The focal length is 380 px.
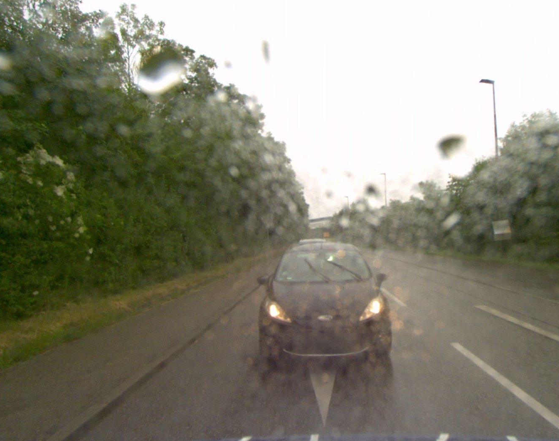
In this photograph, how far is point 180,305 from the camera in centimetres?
1038

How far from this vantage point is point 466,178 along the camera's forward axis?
81.5ft

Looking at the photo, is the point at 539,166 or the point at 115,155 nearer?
the point at 115,155

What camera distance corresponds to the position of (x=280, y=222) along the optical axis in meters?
47.0

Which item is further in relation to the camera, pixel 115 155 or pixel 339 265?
pixel 115 155

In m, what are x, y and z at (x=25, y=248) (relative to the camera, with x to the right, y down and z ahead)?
(-4.54, 0.53, 7.44)

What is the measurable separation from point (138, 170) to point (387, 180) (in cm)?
4069

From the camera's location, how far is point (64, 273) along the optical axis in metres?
8.44

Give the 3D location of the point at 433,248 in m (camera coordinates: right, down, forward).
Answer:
(14.52, 2.60, 34.42)

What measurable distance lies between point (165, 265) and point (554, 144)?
1705 cm

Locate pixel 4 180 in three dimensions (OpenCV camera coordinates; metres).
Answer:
(-4.93, -0.69, 7.56)

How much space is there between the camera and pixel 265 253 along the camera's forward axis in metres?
34.7

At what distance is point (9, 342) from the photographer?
6.38 m

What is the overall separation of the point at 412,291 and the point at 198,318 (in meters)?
6.32

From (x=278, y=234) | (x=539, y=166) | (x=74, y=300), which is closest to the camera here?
(x=74, y=300)

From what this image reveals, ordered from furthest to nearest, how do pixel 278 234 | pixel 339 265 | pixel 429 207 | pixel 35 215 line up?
1. pixel 278 234
2. pixel 429 207
3. pixel 35 215
4. pixel 339 265

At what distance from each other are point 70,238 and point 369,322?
6834 mm

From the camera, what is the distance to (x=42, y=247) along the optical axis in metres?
8.30

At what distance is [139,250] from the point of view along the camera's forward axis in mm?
12242

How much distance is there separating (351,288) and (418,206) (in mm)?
35452

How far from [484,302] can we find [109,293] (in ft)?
29.1

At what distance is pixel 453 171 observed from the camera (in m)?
25.1
